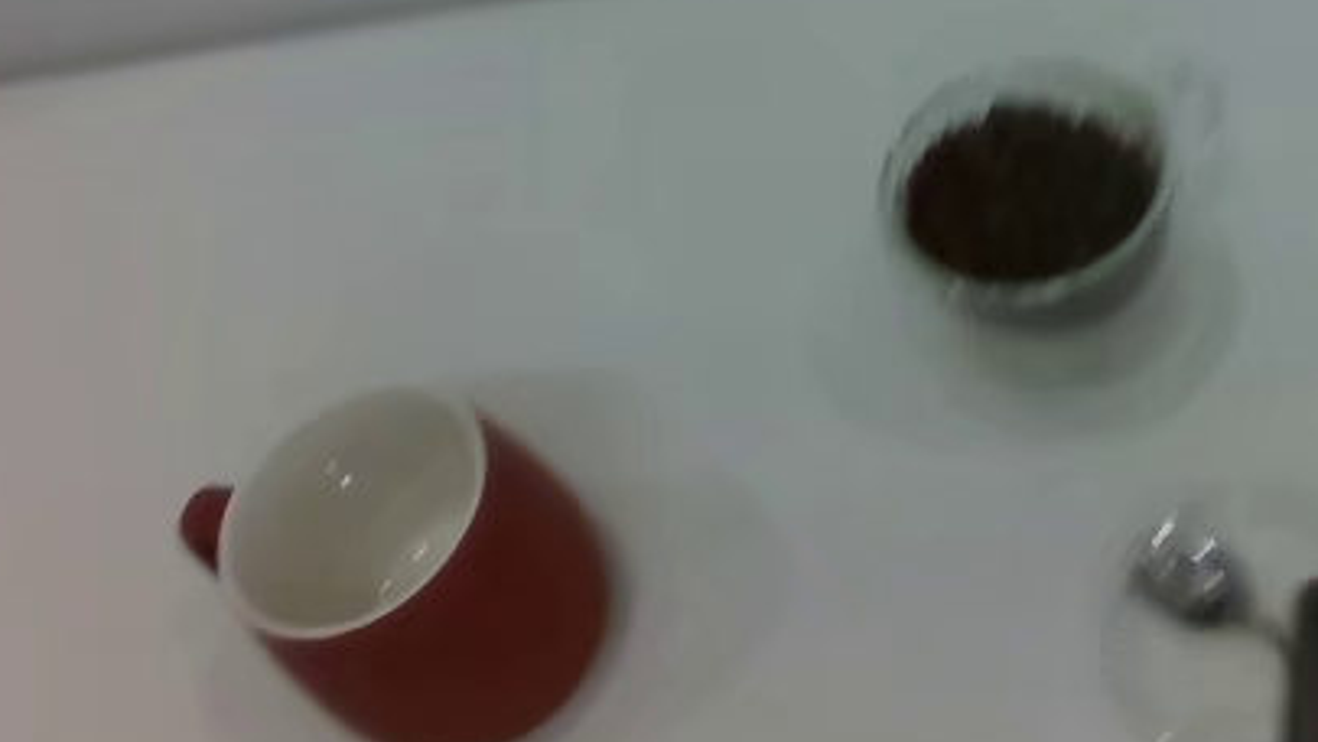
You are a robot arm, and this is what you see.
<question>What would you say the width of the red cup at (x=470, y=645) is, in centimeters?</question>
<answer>about 10.7 cm</answer>
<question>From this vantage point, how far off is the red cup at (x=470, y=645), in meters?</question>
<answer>about 0.524 m</answer>
